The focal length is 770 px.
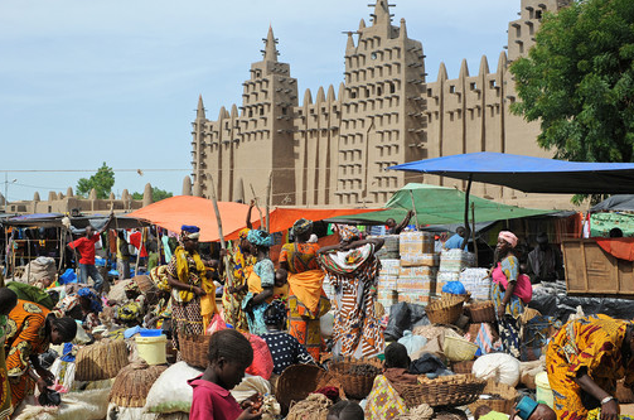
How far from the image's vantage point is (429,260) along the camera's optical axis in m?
11.2

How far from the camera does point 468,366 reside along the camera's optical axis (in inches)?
308

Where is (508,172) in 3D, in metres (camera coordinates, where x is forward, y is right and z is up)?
(9.53, 2.36, 0.47)

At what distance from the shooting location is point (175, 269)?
24.5ft

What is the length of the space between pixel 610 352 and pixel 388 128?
105 ft

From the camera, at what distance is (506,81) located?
30.4 m

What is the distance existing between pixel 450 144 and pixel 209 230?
21.0m

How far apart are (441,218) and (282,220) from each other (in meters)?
3.45

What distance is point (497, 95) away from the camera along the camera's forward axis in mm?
30855

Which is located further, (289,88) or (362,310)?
(289,88)

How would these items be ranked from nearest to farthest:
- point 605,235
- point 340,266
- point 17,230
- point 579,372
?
point 579,372 → point 340,266 → point 605,235 → point 17,230

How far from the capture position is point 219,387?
303 centimetres

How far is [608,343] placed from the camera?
4210 mm

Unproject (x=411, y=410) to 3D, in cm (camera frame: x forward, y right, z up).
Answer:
(490, 60, -127)

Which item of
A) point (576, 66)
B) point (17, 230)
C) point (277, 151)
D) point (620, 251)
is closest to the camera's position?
point (620, 251)

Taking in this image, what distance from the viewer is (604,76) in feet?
53.6

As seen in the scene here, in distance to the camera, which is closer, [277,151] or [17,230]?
[17,230]

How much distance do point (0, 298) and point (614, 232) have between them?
989 cm

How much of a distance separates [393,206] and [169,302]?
8627mm

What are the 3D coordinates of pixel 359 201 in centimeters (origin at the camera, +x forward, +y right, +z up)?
(3673, 204, 42)

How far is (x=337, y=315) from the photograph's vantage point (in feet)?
27.3

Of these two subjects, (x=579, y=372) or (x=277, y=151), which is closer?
(x=579, y=372)

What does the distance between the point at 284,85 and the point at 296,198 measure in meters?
6.73
